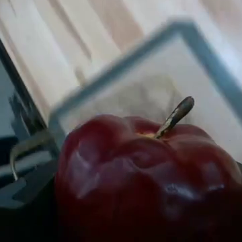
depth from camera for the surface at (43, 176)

Maybe 78 mm.

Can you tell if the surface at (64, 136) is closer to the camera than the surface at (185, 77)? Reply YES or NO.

NO

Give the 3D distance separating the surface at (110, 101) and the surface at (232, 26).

My estimate is 205 mm.

